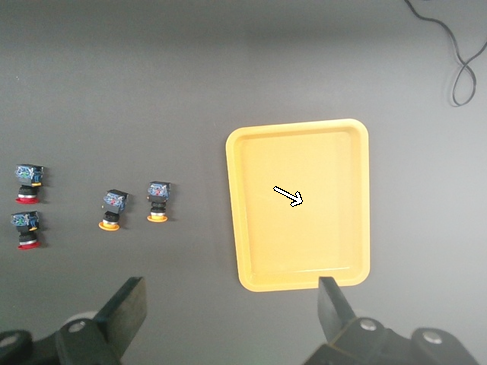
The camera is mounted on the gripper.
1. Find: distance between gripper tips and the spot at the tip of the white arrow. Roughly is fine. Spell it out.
forty-five centimetres
